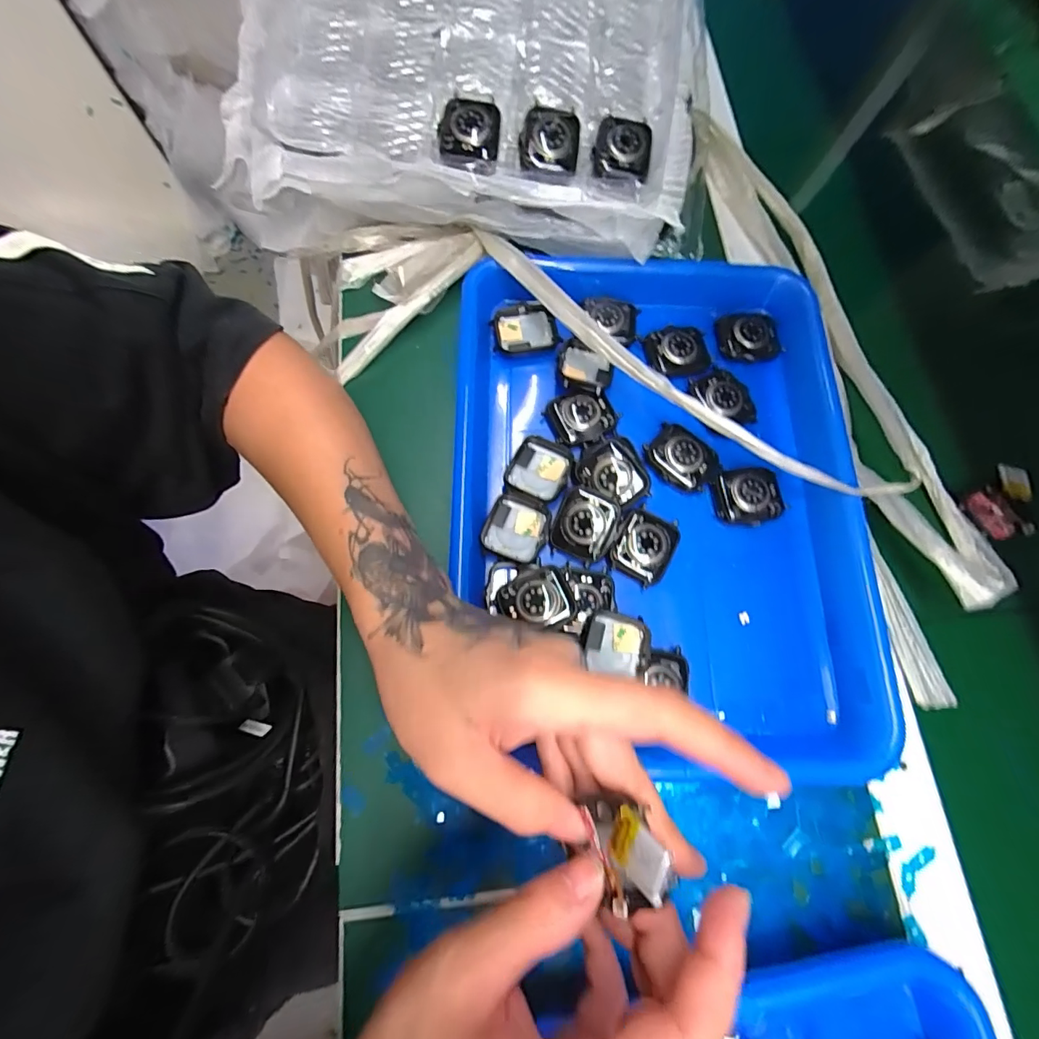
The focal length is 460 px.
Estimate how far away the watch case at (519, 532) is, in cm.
29.0
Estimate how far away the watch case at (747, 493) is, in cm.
30.2
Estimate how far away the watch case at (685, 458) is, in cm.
30.5
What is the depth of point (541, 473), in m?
0.296
